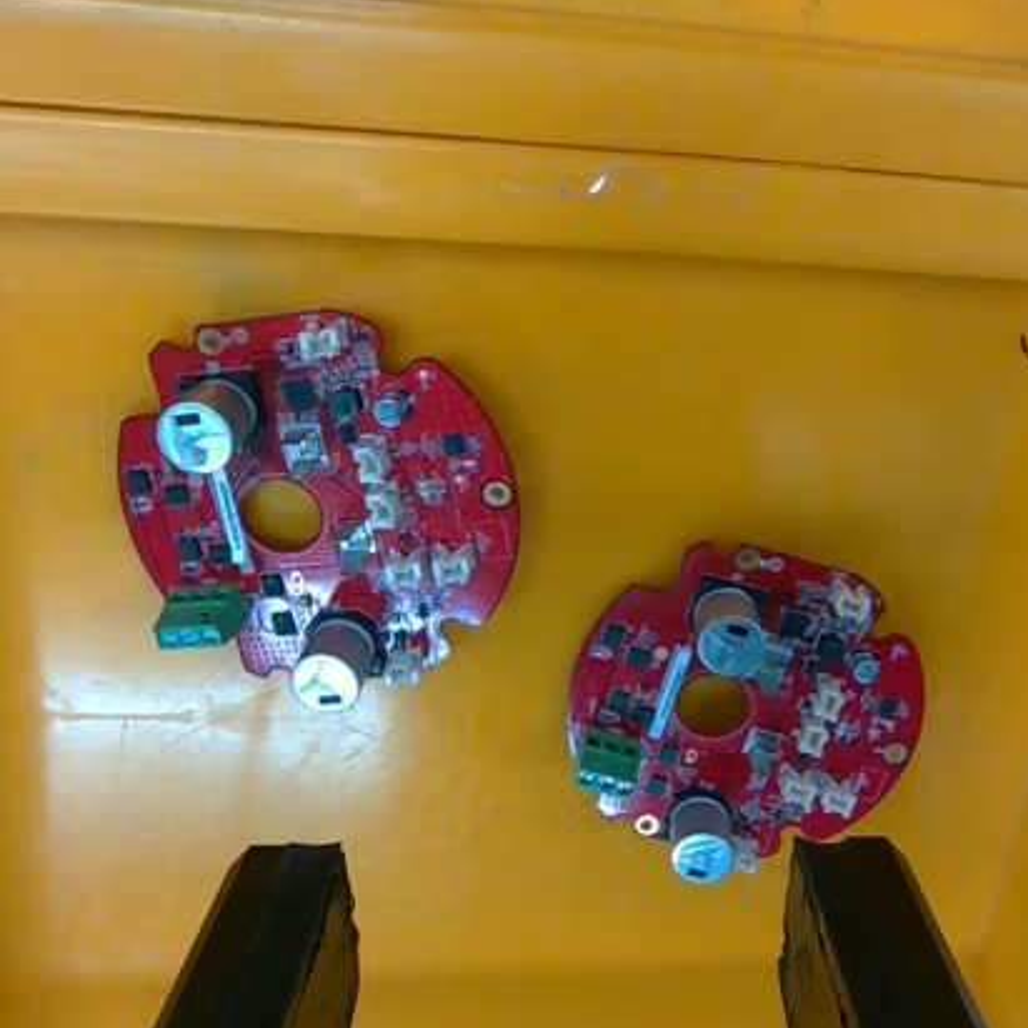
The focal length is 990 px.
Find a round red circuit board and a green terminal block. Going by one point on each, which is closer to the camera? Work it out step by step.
Round red circuit board: pixel (824, 719), depth ≈ 25.0 cm
Green terminal block: pixel (188, 619), depth ≈ 22.1 cm
Comparison: 22.1 < 25.0
Closer to the camera: green terminal block
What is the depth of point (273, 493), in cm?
22.6
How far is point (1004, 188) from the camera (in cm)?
15.5
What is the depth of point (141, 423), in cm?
21.8
